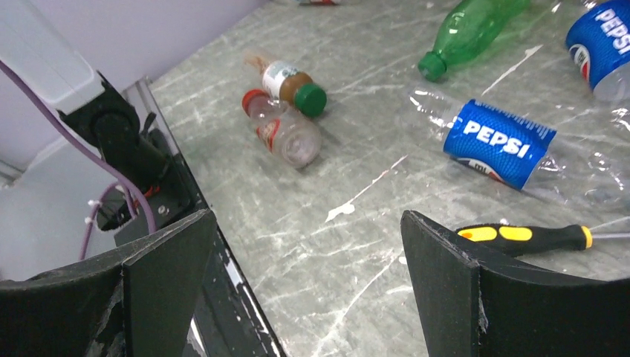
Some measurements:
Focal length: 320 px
Which way, left or right in the camera view, would the translucent green plastic bottle @ (475, 21) need to slide to close the horizontal gap with the red-white labelled bottle @ (290, 135)?
left

In image pixels, stepping by dx = x of the translucent green plastic bottle @ (475, 21) minus x of the red-white labelled bottle @ (290, 135) moves you which way, right or left?
right

If the picture were flipped upside down, would the red-white labelled bottle @ (290, 135) be below the translucent green plastic bottle @ (475, 21)?
no

